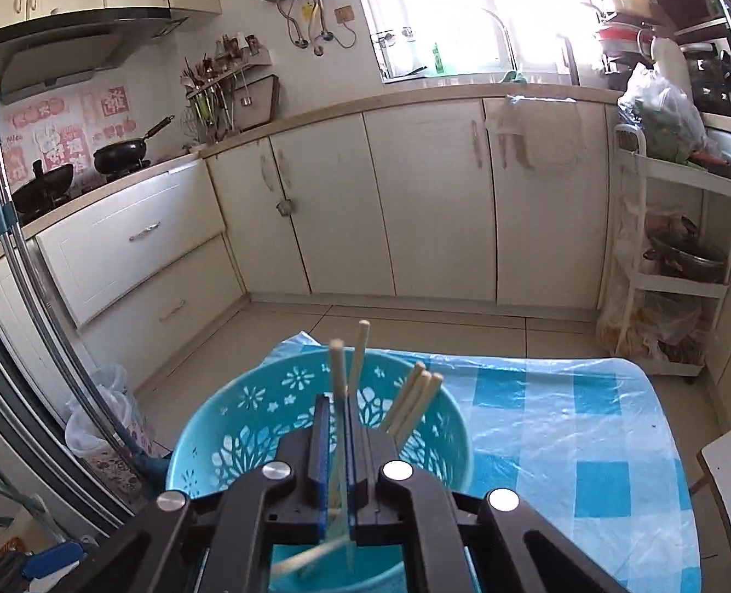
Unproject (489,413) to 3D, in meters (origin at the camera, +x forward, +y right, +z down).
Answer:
(0.301, 0.124, 0.112)

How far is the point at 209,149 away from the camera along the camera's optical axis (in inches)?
46.29

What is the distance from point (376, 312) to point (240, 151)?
0.82m

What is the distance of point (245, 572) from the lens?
1.62 inches

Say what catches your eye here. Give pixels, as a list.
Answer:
- light wooden chopsticks (338, 366)

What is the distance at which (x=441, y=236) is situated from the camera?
105.7cm

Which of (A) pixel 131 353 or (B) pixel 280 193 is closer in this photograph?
(A) pixel 131 353

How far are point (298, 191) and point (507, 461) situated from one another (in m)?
1.11

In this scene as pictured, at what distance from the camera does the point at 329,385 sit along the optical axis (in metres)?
0.19

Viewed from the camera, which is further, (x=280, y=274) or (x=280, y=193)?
(x=280, y=274)

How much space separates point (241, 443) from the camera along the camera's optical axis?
0.532 ft

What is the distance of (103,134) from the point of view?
45.77 inches

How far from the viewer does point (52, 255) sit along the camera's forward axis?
0.66 metres

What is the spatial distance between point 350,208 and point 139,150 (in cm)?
96.6

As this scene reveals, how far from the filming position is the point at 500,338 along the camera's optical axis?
3.421 feet

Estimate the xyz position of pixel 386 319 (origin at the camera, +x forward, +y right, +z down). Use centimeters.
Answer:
(125.7, 7.8, 8.4)

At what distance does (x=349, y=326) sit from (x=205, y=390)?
0.58 metres

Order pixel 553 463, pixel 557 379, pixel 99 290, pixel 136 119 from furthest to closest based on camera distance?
pixel 136 119, pixel 99 290, pixel 557 379, pixel 553 463
